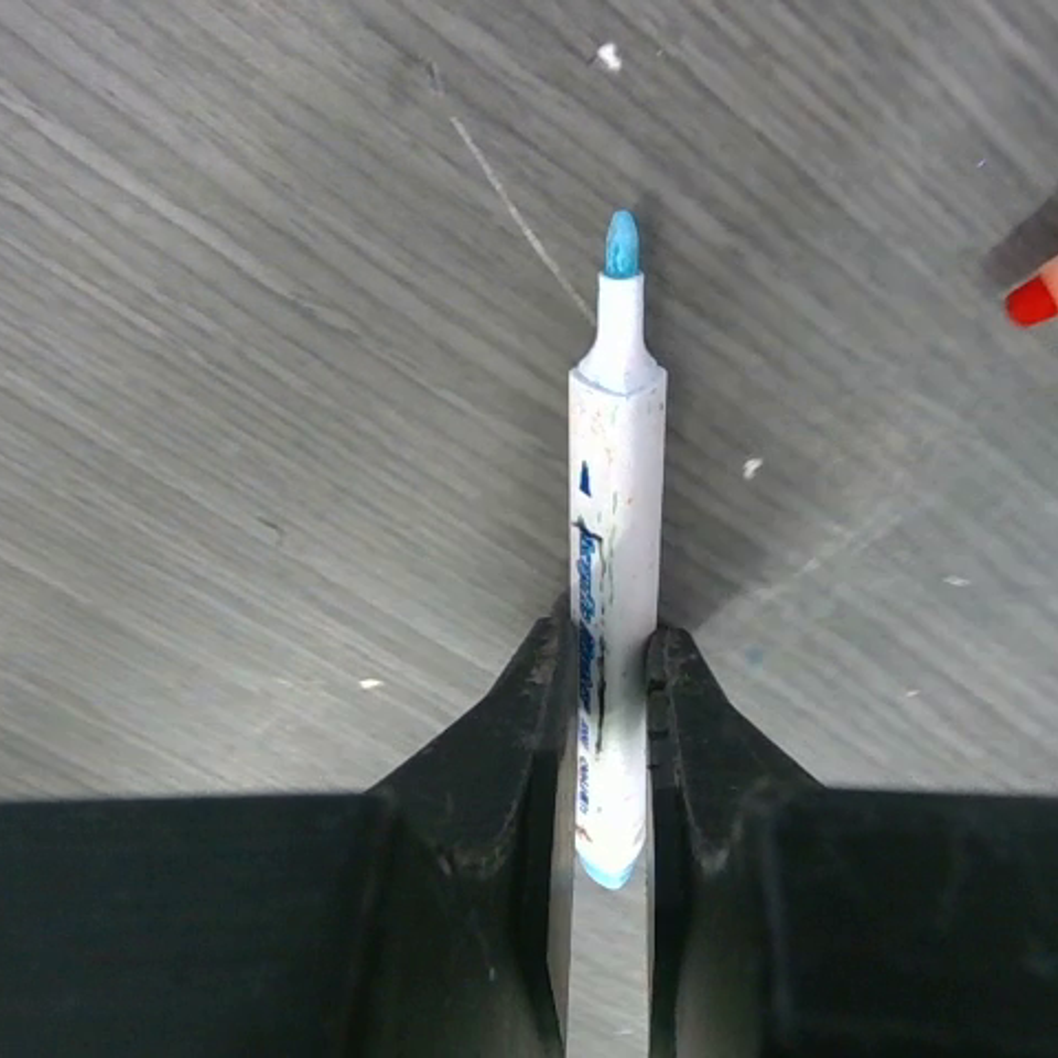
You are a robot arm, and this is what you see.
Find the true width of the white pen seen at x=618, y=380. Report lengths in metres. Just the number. 0.012
